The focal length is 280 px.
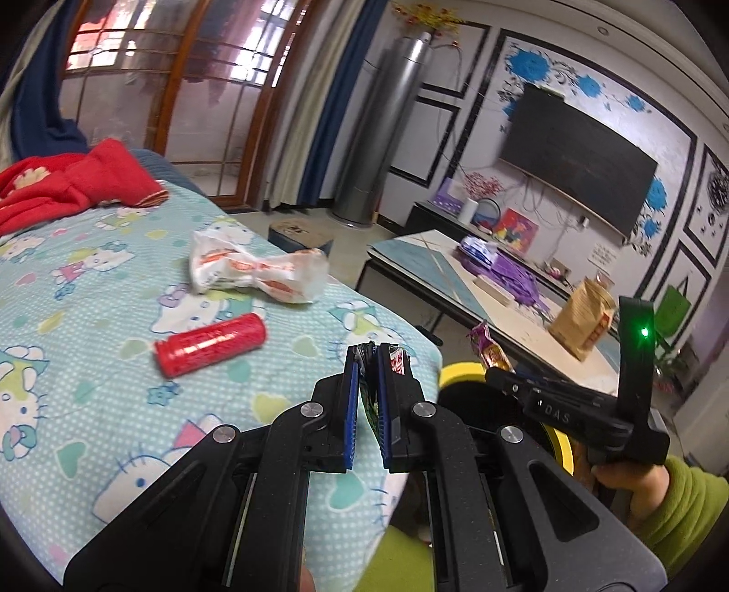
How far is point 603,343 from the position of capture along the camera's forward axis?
1023mm

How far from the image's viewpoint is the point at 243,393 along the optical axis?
18.7 centimetres

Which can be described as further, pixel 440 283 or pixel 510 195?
pixel 510 195

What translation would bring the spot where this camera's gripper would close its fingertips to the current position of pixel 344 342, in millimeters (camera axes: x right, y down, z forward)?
(-20, 18, 151)

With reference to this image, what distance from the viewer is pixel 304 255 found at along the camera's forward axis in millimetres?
274

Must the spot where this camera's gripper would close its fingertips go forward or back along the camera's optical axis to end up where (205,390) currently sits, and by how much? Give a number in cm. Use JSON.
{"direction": "forward", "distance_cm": 4.5}

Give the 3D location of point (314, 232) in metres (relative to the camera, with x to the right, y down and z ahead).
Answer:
(-0.252, -0.290, 1.387)

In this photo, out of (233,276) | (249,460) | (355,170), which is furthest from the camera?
(355,170)

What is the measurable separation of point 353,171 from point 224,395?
233.5 cm

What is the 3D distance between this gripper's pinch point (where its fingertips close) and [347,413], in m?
0.054

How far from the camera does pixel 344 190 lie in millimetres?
2343

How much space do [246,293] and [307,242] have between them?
101.1 centimetres

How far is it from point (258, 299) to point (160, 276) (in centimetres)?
12.3

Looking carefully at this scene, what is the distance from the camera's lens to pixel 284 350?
0.797 ft

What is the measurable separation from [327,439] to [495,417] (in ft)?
1.500

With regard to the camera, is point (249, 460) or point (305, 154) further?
point (305, 154)

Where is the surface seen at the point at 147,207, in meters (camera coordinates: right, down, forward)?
(-0.386, -0.147, 0.373)

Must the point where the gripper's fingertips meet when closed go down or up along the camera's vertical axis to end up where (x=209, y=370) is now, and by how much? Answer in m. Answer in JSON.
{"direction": "down", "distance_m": 0.029}

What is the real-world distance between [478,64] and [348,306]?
2631 millimetres

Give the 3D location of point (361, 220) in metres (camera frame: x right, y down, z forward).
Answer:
(-0.027, -0.627, 2.465)

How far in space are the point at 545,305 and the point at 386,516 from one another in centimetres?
112.0

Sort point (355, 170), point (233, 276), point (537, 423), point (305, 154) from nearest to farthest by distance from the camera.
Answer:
point (233, 276) < point (537, 423) < point (305, 154) < point (355, 170)

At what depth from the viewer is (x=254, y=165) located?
1.912 metres

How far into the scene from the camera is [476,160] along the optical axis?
2.015 meters

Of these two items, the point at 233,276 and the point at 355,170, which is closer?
the point at 233,276

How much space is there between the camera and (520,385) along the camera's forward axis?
0.194m

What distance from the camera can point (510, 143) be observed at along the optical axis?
177.1 centimetres
